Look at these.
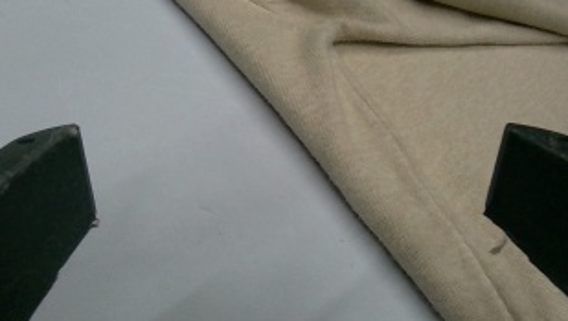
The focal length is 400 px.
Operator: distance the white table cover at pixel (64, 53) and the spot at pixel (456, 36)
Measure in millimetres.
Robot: Approximately 223 millimeters.
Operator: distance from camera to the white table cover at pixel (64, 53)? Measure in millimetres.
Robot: Somewhere near 176 millimeters.
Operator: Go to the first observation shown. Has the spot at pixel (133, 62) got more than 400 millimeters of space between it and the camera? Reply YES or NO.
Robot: NO
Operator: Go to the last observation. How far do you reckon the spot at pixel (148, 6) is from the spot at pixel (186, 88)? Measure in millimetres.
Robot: Approximately 66 millimeters.
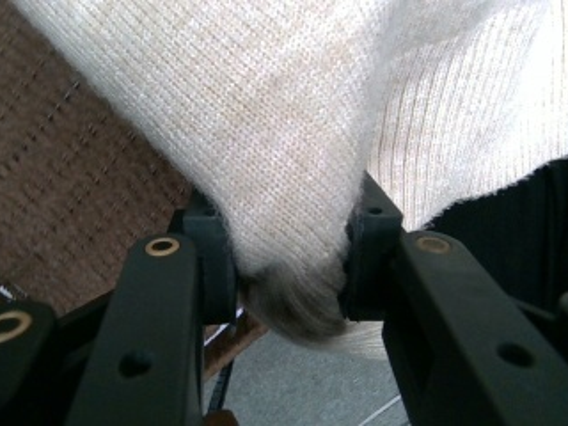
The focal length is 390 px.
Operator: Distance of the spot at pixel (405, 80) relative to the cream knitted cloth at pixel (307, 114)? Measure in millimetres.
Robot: roughly 53 millimeters
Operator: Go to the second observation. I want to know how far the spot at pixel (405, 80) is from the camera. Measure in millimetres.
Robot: Roughly 119 millimeters from the viewpoint.
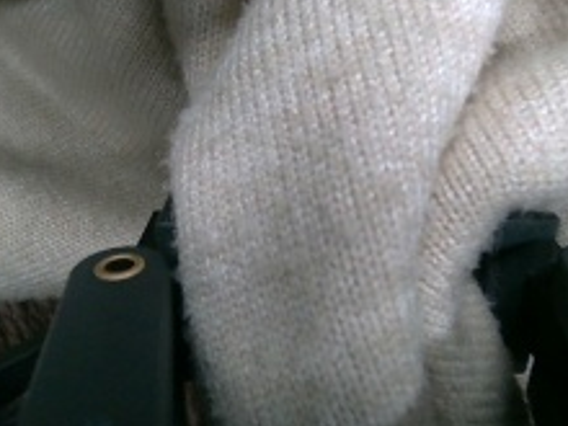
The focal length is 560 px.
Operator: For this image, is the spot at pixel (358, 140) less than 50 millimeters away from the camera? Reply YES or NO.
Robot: NO
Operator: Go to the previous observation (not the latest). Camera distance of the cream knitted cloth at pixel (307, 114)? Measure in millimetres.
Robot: Looks like 81 millimeters.
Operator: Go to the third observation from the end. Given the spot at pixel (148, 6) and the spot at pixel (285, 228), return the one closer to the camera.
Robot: The spot at pixel (285, 228) is in front.
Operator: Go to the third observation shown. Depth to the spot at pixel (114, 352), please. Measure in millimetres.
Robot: Around 62 millimeters.
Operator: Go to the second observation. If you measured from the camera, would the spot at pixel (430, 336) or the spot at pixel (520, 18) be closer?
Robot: That's the spot at pixel (430, 336).
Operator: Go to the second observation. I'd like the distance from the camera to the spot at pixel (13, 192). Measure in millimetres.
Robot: Its depth is about 272 millimeters.
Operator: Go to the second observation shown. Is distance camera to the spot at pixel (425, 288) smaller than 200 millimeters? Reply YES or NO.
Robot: YES
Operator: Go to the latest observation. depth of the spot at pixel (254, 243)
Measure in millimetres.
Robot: Somewhere near 71 millimeters.
